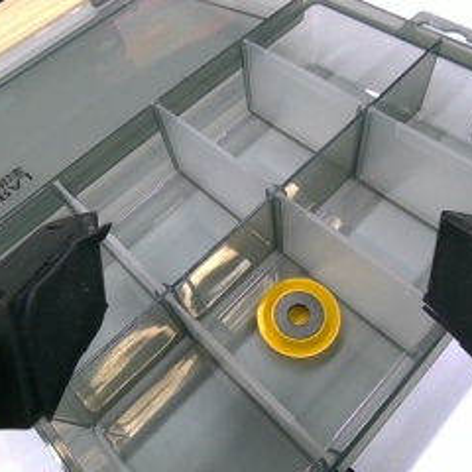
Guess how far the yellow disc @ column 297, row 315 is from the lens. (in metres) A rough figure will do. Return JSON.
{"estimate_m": 0.16}
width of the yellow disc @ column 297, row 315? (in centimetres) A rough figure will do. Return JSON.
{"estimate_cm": 3}
